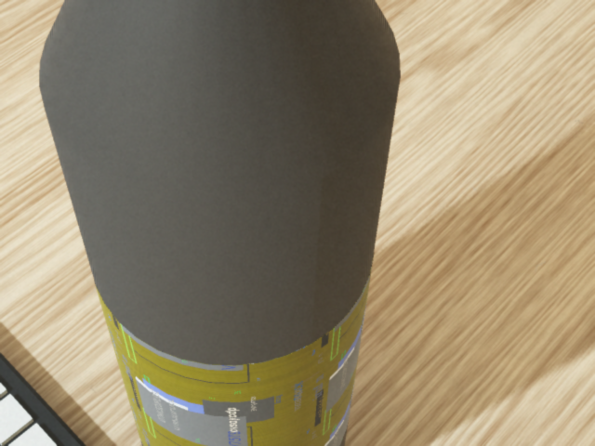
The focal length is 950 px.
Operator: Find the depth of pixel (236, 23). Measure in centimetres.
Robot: 19.1
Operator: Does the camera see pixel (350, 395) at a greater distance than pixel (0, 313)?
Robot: Nope
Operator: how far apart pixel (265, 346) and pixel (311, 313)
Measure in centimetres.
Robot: 1.6
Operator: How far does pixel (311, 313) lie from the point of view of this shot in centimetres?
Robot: 26.1
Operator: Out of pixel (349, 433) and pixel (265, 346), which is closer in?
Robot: pixel (265, 346)
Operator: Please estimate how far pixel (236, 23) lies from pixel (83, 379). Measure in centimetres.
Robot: 28.4
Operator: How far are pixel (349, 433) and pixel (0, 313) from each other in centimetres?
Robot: 17.6
